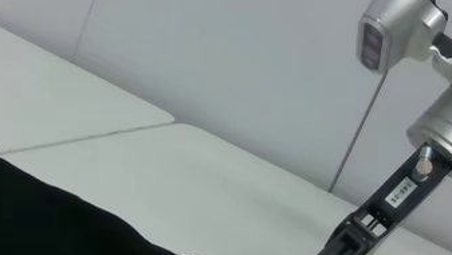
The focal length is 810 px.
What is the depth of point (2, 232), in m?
0.525
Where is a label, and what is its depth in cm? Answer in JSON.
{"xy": [405, 188], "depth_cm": 51.3}
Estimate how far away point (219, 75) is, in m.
0.932
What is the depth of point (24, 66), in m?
0.916
